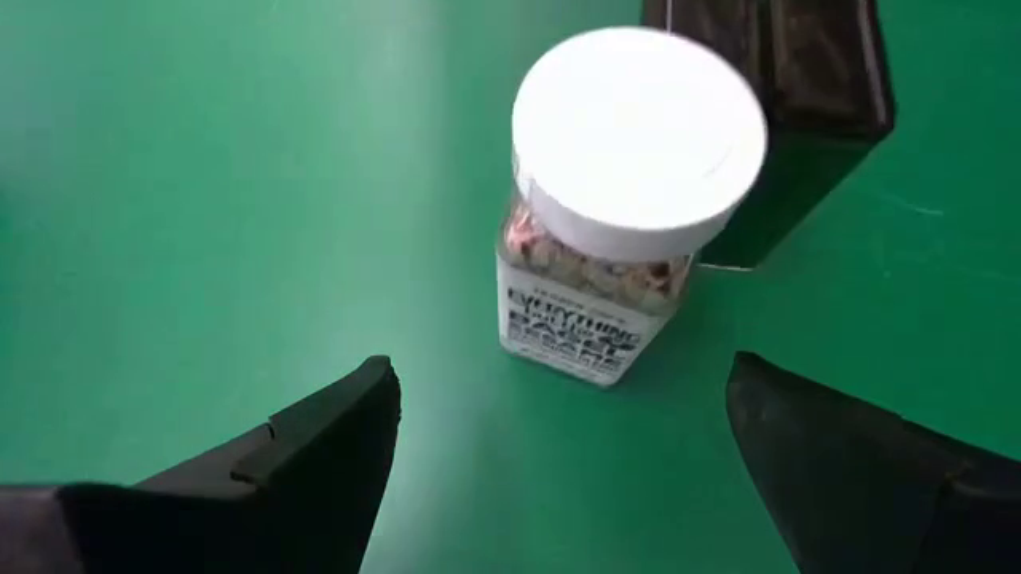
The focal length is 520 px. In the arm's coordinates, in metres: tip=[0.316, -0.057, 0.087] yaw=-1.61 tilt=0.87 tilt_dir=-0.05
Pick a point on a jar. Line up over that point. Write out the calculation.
Jar: at (640, 125)
Going straight down, the gripper lands at: (543, 458)
Error right in the picture ≈ 0.013 m
Error up in the picture ≈ 0.037 m
Picture right, in the arm's axes = (cos(yaw), sin(yaw)) = (cos(-1.61), sin(-1.61)) = (-0.039, -0.999)
Picture up, in the arm's axes = (-sin(yaw), cos(yaw)) = (0.999, -0.039)
Move = error right * picture right + error up * picture up = 0.013 * (-0.039, -0.999) + 0.037 * (0.999, -0.039) = (0.036, -0.014) m
Goal = tip + move = (0.316, -0.057) + (0.036, -0.014) = (0.352, -0.071) m
Distance to move = sqrt(0.036^2 + (-0.014)^2) = 0.039 m
Lined up before the move (within 0.02 m)? 0.039 >= 0.02, so no
